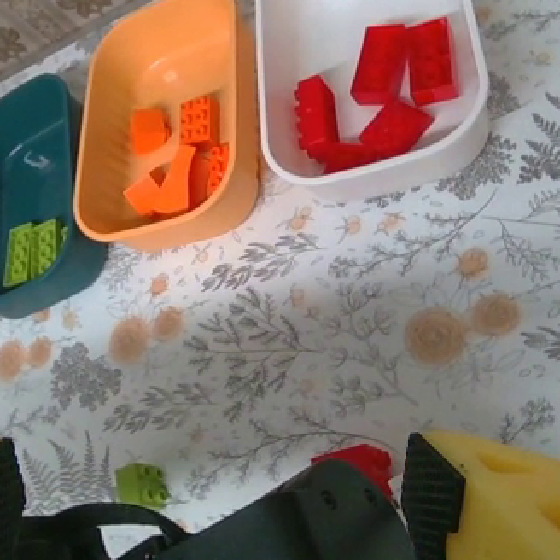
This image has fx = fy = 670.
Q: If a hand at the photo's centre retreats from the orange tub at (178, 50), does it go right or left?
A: right
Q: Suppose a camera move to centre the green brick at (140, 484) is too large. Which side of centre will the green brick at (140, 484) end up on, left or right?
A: right
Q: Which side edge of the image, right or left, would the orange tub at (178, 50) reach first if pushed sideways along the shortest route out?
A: left
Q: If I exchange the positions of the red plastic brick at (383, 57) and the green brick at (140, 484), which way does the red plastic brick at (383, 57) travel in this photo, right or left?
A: left
